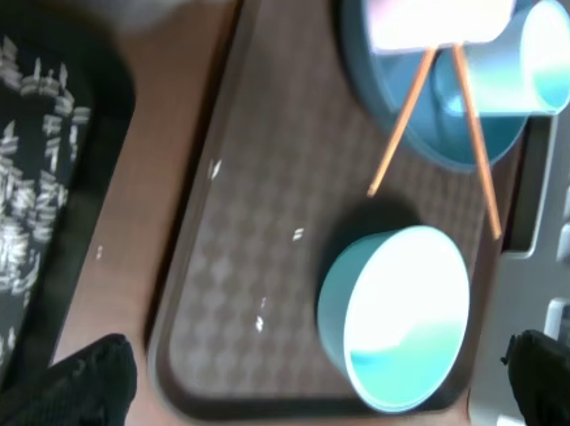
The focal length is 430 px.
In the photo, the light blue cup @ (395,289) is found to the right of the gripper.
The forward offset of the light blue cup @ (395,289) from the gripper's fingertips along the tool axis is twenty centimetres.
